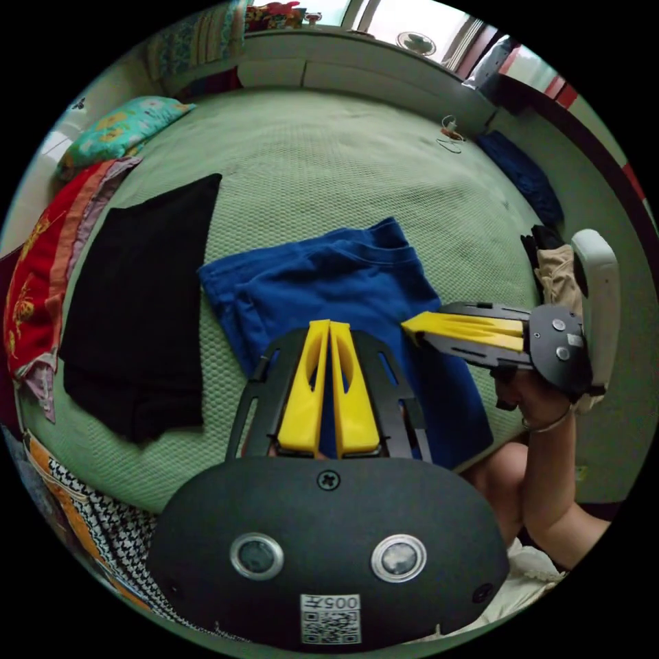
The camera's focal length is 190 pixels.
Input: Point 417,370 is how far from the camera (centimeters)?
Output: 24.2
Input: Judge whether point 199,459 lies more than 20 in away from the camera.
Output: no
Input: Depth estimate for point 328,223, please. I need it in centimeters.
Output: 27.6
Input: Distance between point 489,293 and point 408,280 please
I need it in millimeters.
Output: 238
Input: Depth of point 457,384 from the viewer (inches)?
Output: 9.2
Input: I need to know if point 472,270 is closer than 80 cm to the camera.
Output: yes
